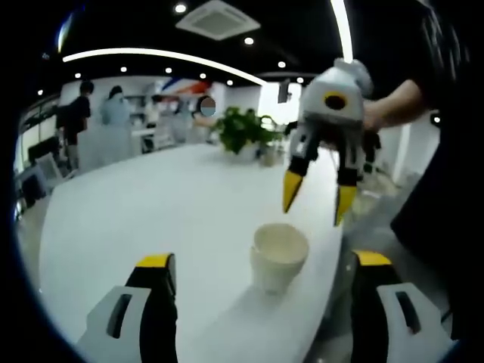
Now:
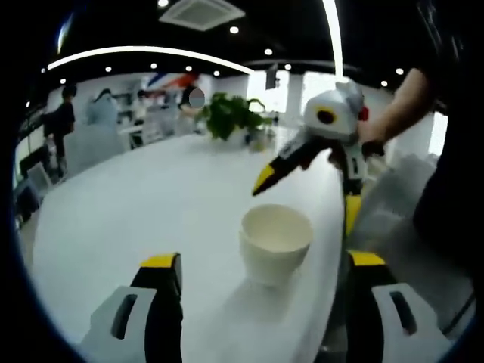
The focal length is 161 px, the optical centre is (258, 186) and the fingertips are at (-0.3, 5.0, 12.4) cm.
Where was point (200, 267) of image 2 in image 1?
[208, 273]
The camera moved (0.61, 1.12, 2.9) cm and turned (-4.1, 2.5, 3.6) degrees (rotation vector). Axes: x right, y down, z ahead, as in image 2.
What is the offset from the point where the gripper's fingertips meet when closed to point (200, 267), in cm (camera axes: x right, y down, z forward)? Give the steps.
Match in image 1: (208, 273)
Lens distortion: too large to triangulate
Estimated depth ≈ 21.8 cm
Right of the camera ≈ -9.1 cm
Down from the camera ≈ 12.7 cm
From the fingertips = (right, down, depth) - fingertips = (-9.1, 12.7, 21.8) - (-0.3, 5.0, 12.4) = (-8.8, 7.7, 9.4) cm
If I closed now, would that point be between the fingertips? no
